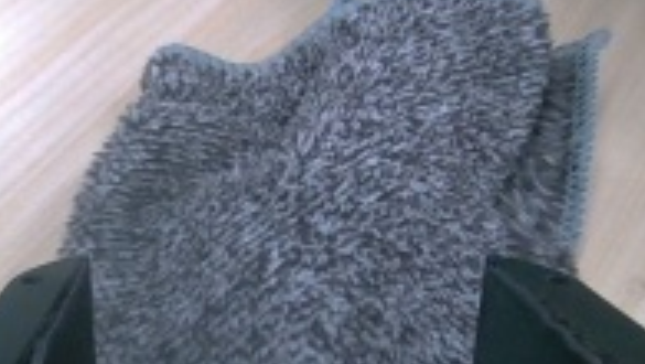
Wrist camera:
### Tell me: the spot at pixel (266,51) or the spot at pixel (236,316), which is nearer the camera?
the spot at pixel (236,316)

### Checking: how far is the spot at pixel (329,127) from my camera right now?
0.185 m

### What's the camera's distance to the spot at pixel (64,342)?
0.076 m

### How far is the spot at pixel (11,41) from me, looking through this camera?
0.216 m

